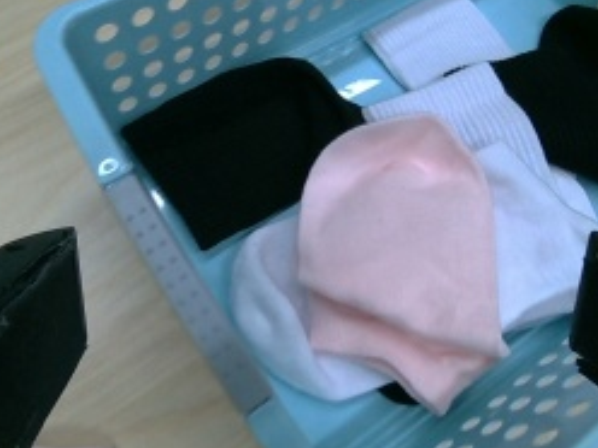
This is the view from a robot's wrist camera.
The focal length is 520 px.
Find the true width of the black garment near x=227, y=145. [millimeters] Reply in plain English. 93 mm or so.
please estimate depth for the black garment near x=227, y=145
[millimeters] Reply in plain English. I'd estimate 247 mm.
